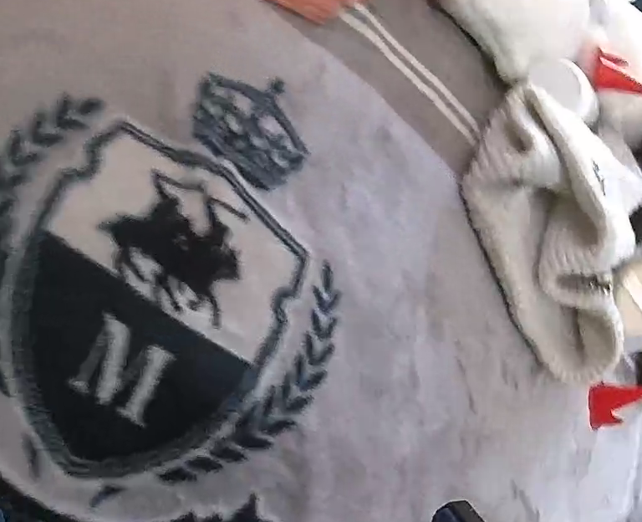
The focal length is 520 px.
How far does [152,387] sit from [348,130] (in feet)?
0.492

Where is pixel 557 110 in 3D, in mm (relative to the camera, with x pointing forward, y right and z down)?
(294, 153, -99)

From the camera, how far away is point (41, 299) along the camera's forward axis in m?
0.151

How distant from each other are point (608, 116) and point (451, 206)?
0.214 meters

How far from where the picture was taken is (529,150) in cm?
28.3

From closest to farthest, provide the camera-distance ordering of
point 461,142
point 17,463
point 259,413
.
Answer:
point 17,463, point 259,413, point 461,142

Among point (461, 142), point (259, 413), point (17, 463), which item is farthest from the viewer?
point (461, 142)

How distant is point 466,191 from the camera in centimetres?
29.0

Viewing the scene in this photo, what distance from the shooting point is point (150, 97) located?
0.186 metres

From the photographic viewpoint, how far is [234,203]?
7.93 inches

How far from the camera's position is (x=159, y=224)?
181mm

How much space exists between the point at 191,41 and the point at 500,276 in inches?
8.22

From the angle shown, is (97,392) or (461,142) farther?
(461,142)

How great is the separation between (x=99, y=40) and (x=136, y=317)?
11.0 cm

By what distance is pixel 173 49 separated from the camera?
19.5 centimetres

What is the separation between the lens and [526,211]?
0.963ft

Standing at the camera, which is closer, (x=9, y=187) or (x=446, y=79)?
(x=9, y=187)

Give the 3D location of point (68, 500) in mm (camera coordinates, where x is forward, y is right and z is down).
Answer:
(143, -83, 79)

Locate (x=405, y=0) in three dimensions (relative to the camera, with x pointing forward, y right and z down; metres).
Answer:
(0.300, 0.062, -0.168)

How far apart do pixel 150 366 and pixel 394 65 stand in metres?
0.211

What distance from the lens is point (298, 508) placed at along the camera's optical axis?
0.195 m

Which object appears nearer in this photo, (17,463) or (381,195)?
(17,463)

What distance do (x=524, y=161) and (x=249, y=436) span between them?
214 millimetres
